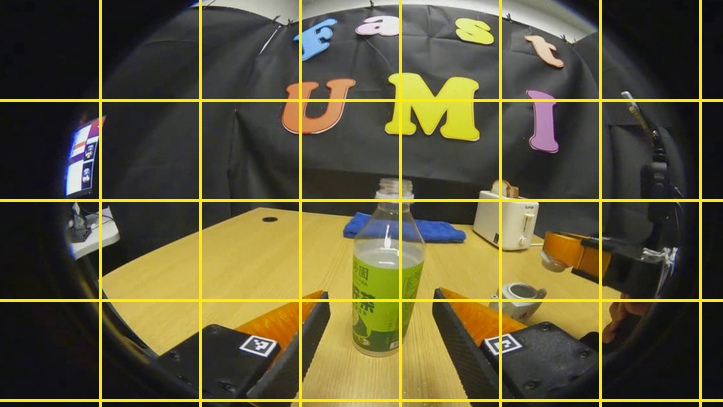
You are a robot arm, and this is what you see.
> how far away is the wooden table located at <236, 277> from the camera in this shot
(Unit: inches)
11.1
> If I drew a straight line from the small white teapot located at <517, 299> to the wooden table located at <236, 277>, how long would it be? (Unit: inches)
16.4
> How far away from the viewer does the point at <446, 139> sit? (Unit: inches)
23.5
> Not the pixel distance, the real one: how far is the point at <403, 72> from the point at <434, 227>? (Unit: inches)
24.0
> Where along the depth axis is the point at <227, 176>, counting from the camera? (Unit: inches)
29.0
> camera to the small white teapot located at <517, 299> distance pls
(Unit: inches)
6.7
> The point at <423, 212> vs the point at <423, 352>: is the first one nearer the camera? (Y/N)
N.
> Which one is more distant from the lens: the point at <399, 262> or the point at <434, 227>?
point at <434, 227>
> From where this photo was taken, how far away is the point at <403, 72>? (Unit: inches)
23.1
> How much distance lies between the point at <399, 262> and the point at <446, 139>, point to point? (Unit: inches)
23.4
